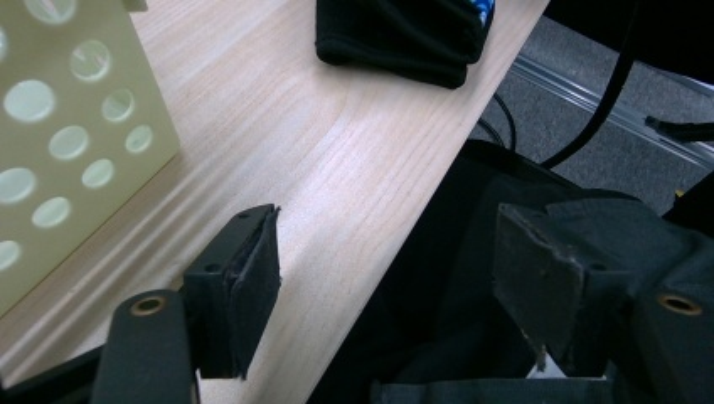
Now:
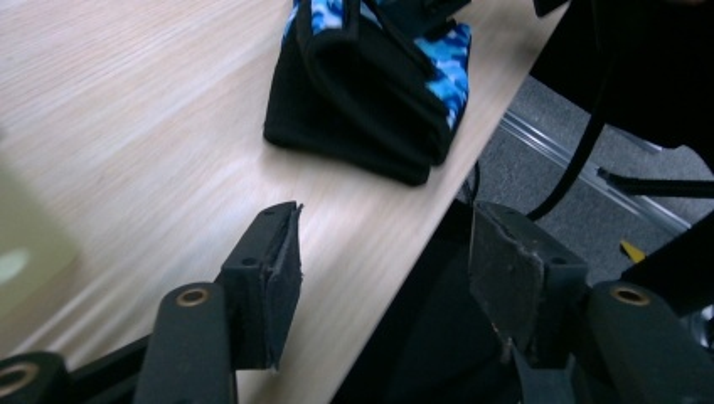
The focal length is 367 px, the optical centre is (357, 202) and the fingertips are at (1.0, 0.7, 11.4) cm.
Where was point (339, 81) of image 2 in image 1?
out of view
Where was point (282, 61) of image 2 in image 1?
out of view
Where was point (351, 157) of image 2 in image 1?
[394, 65]
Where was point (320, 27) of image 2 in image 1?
out of view
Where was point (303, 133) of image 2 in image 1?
[351, 45]
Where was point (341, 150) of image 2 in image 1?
[385, 57]
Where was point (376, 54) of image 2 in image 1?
out of view
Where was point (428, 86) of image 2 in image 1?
out of view
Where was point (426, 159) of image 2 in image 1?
[463, 57]
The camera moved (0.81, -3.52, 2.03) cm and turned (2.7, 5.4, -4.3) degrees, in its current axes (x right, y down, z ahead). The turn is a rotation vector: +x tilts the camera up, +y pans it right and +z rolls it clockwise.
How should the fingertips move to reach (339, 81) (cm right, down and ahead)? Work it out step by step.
Match in image 1: out of view, so can't triangulate
Estimated depth ≈ 13.9 cm
Right of the camera = (x - centre x) · depth / focal length = (339 - 357) · 13.9 / 367 = -0.7 cm
Down from the camera = (y - centre y) · depth / focal length = (81 - 202) · 13.9 / 367 = -4.6 cm
Offset = (right, down, depth) - fingertips = (-0.7, -4.6, 13.9) - (1.0, 0.7, 11.4) = (-1.7, -5.3, 2.5) cm
Is that point where the fingertips would close? no
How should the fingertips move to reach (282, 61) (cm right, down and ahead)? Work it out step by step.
Match in image 1: out of view, so can't triangulate
Estimated depth ≈ 15.6 cm
Right of the camera = (x - centre x) · depth / focal length = (282 - 357) · 15.6 / 367 = -3.2 cm
Down from the camera = (y - centre y) · depth / focal length = (61 - 202) · 15.6 / 367 = -6.0 cm
Offset = (right, down, depth) - fingertips = (-3.2, -6.0, 15.6) - (1.0, 0.7, 11.4) = (-4.2, -6.7, 4.2) cm
Is that point where the fingertips would close? no
